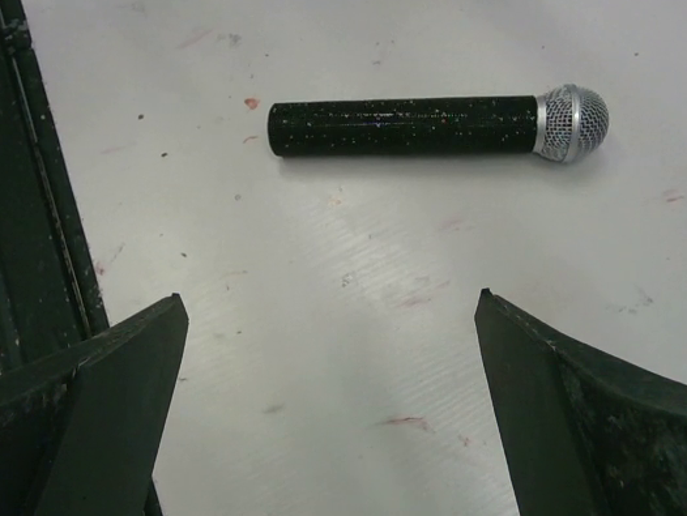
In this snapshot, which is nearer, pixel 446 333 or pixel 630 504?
pixel 630 504

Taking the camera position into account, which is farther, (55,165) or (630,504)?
(55,165)

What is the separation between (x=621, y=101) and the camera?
0.37 metres

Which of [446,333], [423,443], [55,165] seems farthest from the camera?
[55,165]

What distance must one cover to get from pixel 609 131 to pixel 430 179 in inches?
5.35

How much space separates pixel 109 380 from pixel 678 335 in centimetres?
32.7

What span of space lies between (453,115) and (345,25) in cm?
15.6

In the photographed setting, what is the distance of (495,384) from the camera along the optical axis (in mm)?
132

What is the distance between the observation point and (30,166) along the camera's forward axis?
0.42 metres

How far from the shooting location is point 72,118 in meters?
0.43

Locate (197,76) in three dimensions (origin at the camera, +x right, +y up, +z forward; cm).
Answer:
(-12.4, 15.5, 43.3)

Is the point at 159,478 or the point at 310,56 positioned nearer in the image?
the point at 159,478

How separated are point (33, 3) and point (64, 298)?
320mm

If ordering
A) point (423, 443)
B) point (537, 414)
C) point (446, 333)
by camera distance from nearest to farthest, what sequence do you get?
point (537, 414)
point (423, 443)
point (446, 333)

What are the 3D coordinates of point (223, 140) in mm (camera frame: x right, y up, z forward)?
(-95, 93, 405)

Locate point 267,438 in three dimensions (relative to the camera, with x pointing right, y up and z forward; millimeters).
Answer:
(-47, -111, 319)

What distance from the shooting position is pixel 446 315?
1.091 feet

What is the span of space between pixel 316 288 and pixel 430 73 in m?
0.20

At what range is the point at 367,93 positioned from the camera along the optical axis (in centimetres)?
40.5

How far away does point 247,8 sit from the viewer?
0.46 metres

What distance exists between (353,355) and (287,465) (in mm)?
76

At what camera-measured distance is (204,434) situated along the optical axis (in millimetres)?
325

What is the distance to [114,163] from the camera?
41.0 centimetres
